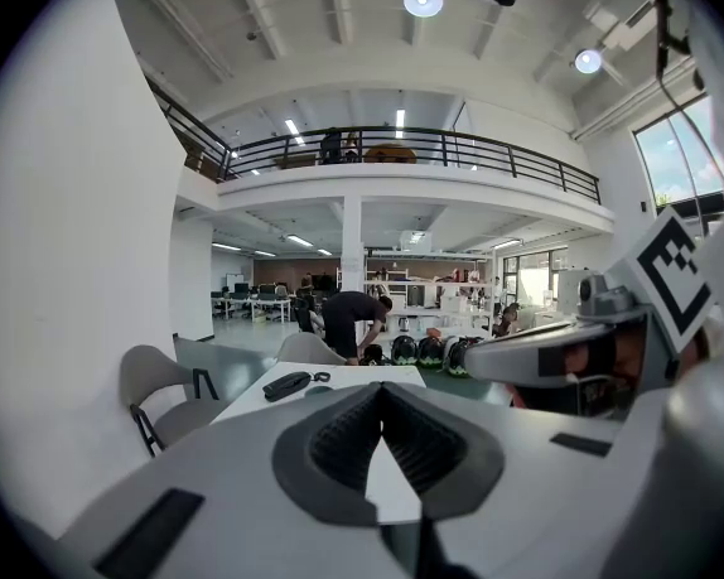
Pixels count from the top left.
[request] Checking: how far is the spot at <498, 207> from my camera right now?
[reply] about 235.4 centimeters
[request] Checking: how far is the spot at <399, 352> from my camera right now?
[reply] about 233.8 centimeters
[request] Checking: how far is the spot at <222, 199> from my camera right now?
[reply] about 273.4 centimeters
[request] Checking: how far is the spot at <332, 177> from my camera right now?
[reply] about 244.9 centimeters
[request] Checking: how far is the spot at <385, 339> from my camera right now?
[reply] about 267.3 centimeters
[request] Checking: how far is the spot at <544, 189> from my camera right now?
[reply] about 209.2 centimeters
